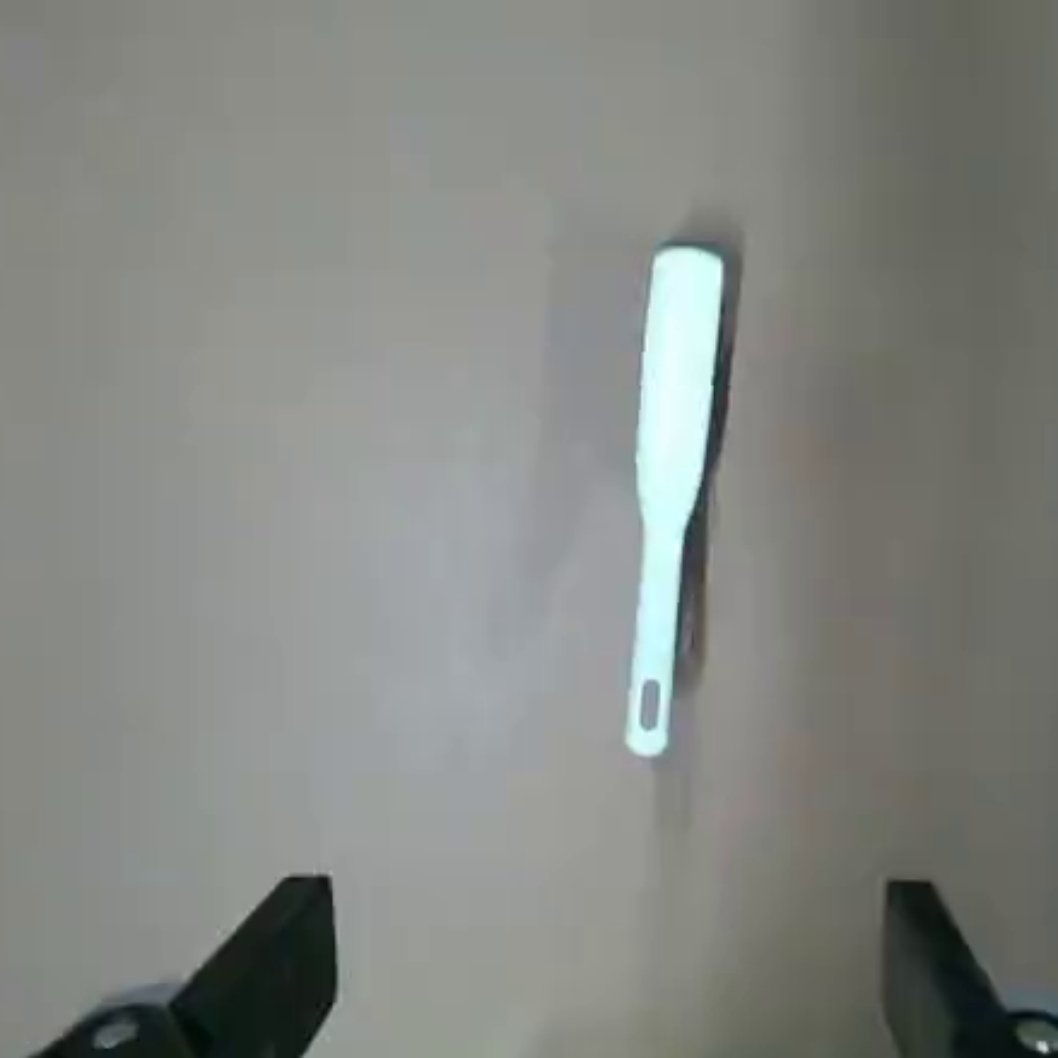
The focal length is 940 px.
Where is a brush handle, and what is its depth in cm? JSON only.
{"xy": [651, 676], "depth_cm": 52.6}
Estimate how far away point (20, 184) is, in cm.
54.2
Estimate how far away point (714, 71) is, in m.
0.524
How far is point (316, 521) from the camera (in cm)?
58.3
